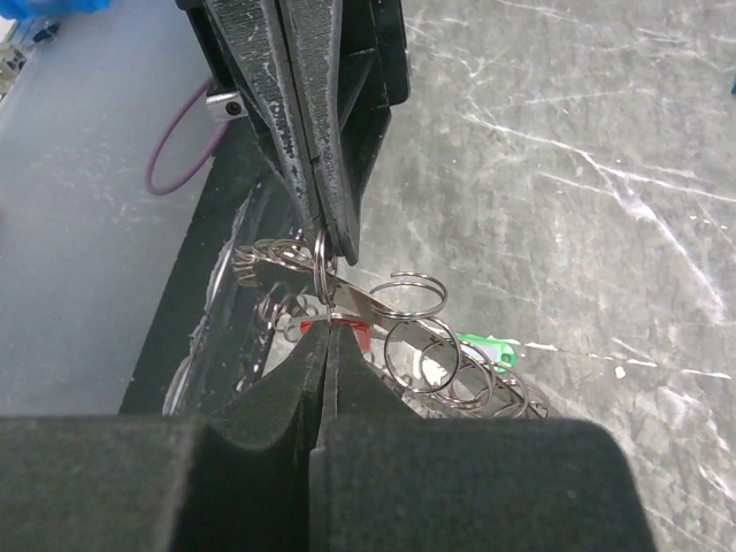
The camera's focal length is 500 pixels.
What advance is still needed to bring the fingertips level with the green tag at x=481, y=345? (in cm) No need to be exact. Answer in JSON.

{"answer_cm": 11}

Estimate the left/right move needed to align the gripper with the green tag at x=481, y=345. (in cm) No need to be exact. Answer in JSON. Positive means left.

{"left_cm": -10}

